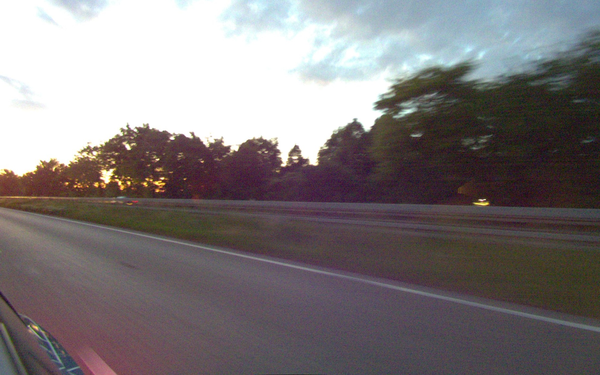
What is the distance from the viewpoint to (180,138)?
124 feet

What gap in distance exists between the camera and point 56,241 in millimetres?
9683

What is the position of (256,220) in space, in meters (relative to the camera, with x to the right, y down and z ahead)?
(-1.23, 1.05, 9.79)

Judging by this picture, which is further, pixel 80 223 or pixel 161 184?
pixel 161 184

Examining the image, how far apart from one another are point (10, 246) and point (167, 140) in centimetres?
3622

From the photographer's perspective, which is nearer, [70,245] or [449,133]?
[70,245]

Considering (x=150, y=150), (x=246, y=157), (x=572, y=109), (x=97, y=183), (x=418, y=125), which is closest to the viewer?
(x=572, y=109)

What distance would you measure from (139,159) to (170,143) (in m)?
6.81

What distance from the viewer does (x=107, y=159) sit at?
154 feet

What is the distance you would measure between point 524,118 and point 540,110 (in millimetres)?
653

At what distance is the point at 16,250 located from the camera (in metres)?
8.05

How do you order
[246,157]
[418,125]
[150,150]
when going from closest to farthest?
1. [418,125]
2. [246,157]
3. [150,150]

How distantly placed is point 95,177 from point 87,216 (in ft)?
151

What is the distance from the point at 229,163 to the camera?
104 feet

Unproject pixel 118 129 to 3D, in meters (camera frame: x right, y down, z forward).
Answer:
(-27.99, -8.83, 49.40)

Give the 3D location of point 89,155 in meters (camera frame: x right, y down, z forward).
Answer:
(-36.68, -5.32, 55.60)

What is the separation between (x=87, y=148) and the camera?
185ft

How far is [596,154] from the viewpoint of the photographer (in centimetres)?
1511

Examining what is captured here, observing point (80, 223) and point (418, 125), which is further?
point (418, 125)

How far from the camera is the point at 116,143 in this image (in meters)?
49.2

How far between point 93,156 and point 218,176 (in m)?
28.0

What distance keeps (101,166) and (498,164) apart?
51.3m

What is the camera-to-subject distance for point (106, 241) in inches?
374
